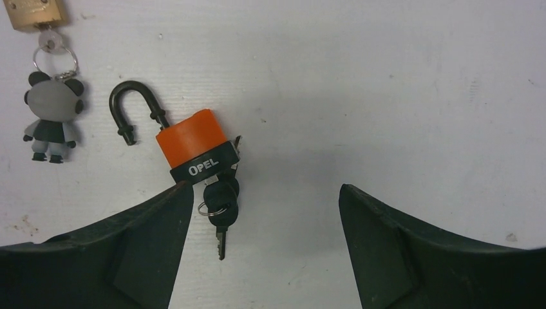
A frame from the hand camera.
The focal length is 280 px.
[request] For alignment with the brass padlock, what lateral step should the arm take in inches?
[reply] 5.7 left
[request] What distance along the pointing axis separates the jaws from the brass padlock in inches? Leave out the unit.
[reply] 3.7
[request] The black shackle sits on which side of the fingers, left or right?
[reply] left
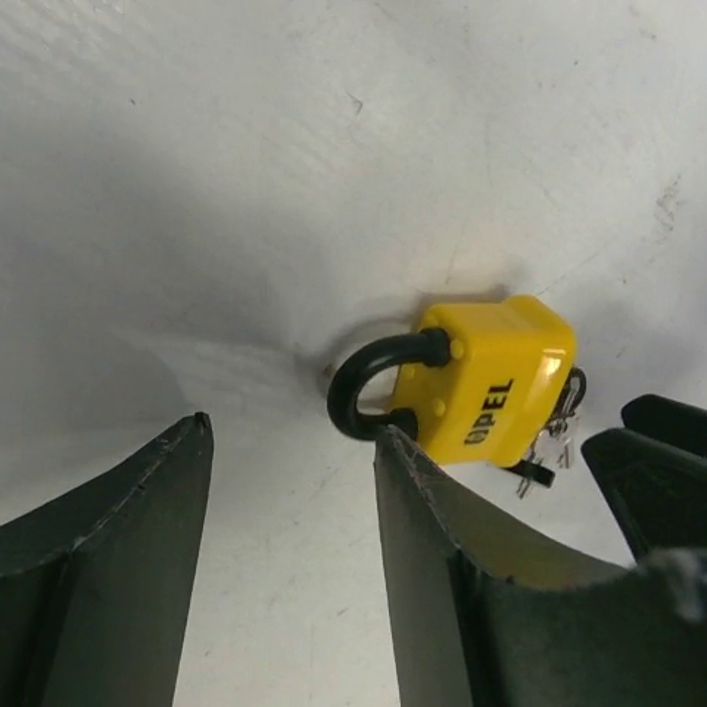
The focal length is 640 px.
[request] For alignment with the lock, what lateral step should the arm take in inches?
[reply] 2.0 right
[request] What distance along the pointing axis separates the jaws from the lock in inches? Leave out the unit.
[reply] 0.7
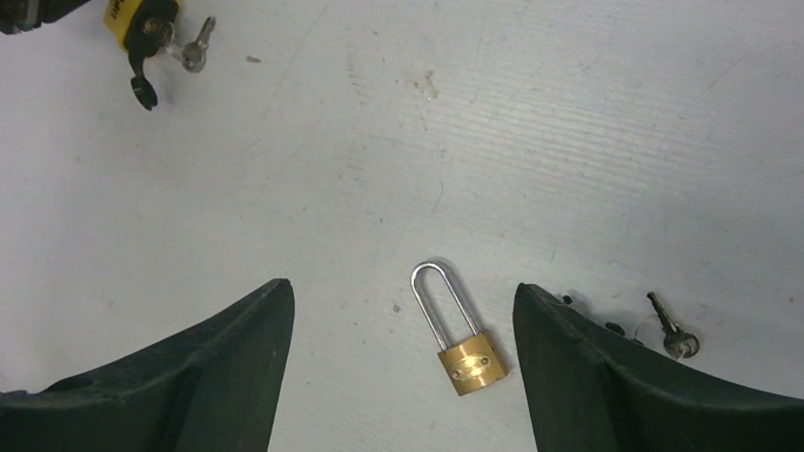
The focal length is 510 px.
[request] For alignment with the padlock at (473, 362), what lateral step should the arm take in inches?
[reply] 1.4 right
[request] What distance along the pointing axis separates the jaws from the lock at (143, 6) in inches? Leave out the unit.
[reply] 9.7
